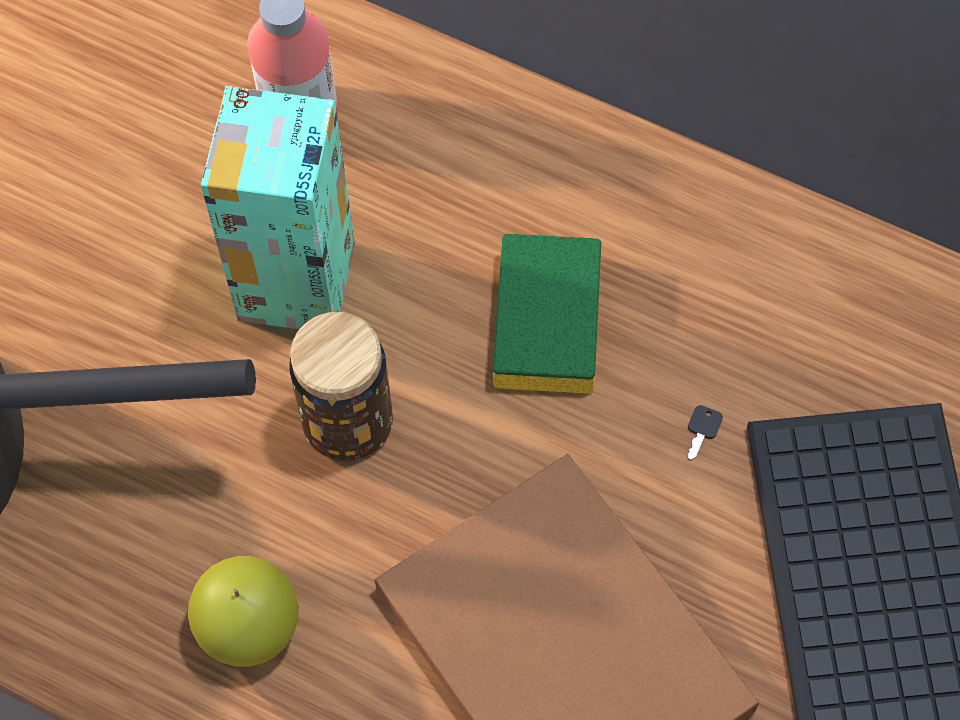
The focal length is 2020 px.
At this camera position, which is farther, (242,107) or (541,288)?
(541,288)

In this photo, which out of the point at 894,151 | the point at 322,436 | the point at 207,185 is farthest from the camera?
the point at 894,151

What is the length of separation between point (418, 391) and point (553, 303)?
0.109 metres

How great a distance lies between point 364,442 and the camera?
1.325 m

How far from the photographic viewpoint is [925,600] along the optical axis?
128.8 centimetres

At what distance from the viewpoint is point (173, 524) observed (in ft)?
4.375

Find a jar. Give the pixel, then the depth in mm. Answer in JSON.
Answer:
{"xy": [341, 386], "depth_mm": 1251}

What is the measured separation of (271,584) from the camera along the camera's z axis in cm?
125.4

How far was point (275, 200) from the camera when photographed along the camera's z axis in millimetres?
1229

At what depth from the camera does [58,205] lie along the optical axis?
143.7 cm

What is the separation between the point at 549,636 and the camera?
1275mm

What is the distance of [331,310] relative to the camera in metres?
1.357

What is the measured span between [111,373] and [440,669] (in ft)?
0.901

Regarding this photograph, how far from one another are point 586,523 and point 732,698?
14.6 cm

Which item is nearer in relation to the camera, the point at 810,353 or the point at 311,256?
the point at 311,256

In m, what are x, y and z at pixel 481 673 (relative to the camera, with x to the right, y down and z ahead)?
(0.001, 0.196, 1.266)

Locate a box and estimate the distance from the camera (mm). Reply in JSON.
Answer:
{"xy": [279, 206], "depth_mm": 1235}

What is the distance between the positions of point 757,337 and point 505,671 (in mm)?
298

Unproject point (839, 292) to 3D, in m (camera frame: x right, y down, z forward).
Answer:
(0.249, -0.047, 1.400)
